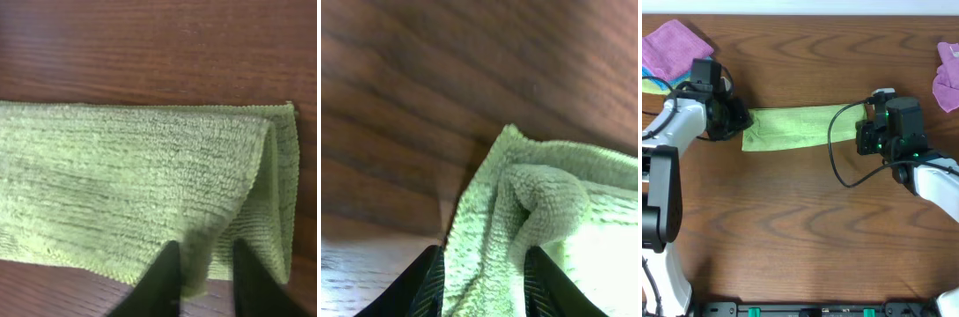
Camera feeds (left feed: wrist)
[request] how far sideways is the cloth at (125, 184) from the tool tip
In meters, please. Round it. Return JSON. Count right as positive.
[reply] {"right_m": -0.04}
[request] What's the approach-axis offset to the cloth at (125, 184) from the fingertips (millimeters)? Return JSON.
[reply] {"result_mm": 65}
